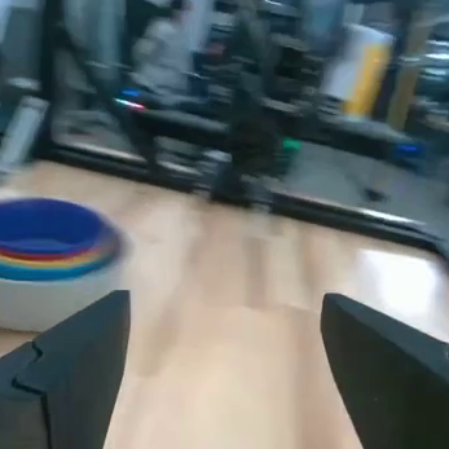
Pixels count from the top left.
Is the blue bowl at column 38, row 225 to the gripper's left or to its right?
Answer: Left.
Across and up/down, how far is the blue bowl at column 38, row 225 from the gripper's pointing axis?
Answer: 16.2cm left, 7.8cm down.
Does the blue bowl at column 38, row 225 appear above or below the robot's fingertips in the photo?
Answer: Above.
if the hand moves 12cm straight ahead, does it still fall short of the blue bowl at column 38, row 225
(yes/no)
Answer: Yes.
